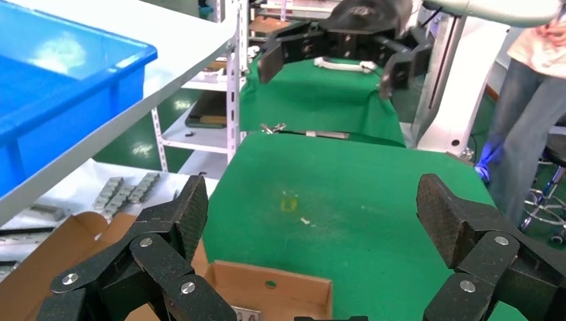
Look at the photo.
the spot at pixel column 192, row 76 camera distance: 524mm
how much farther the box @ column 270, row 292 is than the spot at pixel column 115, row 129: 123mm
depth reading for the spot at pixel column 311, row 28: 321mm
